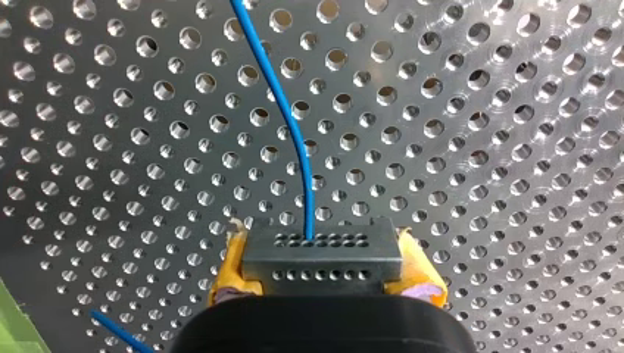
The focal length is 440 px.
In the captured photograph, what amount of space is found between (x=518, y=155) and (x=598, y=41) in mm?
59

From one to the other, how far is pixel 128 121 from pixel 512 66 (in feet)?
0.584

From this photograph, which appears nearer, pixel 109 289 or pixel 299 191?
pixel 299 191

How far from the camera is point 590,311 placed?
0.894ft

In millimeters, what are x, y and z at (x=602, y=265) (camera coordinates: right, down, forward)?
(164, 44, 253)

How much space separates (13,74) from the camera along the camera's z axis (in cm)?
20.3

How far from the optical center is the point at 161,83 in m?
0.205

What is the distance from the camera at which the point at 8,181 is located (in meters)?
0.235

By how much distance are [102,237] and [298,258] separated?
18.1cm

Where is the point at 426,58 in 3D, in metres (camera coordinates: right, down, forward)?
(0.049, -0.057, 0.193)

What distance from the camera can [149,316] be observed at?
288 mm

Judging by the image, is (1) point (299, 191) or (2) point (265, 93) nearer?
(2) point (265, 93)

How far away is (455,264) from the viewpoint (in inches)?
10.07

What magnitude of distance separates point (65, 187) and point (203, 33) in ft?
0.382

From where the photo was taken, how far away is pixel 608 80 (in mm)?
196

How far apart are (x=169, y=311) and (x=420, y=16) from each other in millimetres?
226

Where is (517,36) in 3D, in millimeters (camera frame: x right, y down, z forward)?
(86, -64, 187)

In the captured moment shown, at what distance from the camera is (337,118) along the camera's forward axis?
0.209 meters

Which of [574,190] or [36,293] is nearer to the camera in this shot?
[574,190]

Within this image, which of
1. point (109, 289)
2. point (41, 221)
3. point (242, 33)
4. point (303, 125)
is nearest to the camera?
point (242, 33)

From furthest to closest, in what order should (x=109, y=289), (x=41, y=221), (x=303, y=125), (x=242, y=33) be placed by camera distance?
(x=109, y=289) → (x=41, y=221) → (x=303, y=125) → (x=242, y=33)

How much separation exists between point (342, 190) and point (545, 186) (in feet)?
0.337

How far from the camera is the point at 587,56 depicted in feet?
0.625
